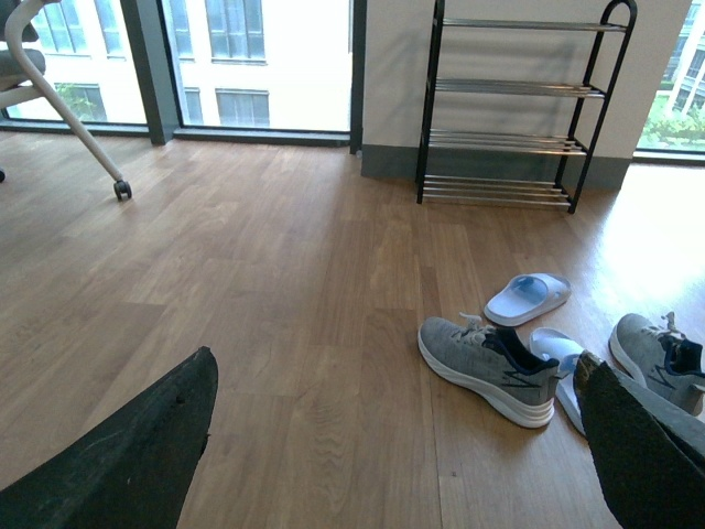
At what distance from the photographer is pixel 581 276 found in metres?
1.015

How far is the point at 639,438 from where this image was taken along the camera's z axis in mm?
78

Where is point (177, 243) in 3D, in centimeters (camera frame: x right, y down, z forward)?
(-45.8, -7.3, 114.7)

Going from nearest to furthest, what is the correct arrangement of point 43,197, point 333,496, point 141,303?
point 333,496, point 141,303, point 43,197

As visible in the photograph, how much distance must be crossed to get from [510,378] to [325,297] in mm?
418

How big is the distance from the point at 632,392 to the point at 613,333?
86.0 cm

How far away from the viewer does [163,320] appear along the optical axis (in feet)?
2.835

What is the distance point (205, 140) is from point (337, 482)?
5.803 feet

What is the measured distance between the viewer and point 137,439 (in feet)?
0.232

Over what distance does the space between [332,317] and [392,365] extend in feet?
0.560

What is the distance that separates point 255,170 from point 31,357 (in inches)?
41.16

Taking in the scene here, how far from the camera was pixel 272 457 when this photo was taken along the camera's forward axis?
61.8 cm

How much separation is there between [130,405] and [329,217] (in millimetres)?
1215

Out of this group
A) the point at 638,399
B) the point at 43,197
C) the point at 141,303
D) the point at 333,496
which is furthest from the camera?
the point at 43,197

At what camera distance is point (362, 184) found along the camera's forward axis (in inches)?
59.70

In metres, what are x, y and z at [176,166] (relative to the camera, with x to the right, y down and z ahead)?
(-0.675, -0.398, 1.679)

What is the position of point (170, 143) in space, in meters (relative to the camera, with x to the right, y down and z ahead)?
(-0.813, -0.565, 1.946)

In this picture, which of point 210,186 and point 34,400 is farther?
point 210,186

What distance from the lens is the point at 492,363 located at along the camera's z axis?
685 millimetres

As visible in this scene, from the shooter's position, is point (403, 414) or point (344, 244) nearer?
point (403, 414)

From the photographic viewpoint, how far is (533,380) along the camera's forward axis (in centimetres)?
65.2

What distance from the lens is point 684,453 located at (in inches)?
2.77

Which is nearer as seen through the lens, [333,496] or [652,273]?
[333,496]
